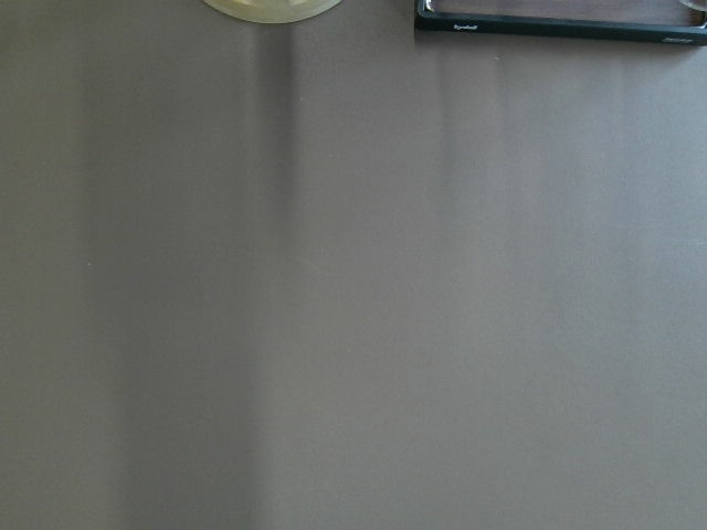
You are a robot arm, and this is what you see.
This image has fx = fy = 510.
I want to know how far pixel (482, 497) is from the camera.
0.341 m
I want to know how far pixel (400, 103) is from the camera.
0.347 m
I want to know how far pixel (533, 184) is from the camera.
0.348 m
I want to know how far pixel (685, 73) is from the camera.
0.353 m
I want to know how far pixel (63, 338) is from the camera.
0.334 m
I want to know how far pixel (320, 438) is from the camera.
0.338 m
